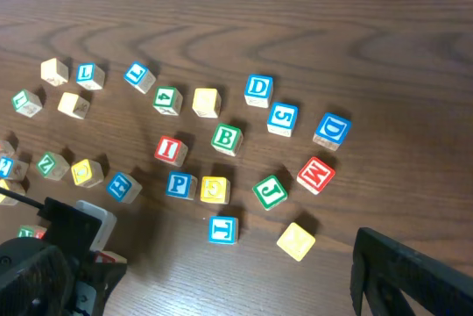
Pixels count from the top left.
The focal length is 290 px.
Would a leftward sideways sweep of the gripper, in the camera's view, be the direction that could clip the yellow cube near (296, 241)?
no
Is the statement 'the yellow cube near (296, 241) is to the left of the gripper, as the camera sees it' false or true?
false
